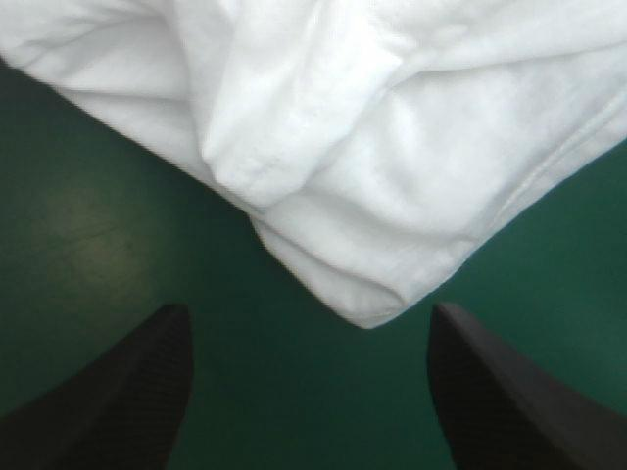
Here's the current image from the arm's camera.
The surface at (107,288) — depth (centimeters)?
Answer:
That's 17.9cm.
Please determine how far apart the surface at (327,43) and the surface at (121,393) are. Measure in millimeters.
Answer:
It comes to 91mm.
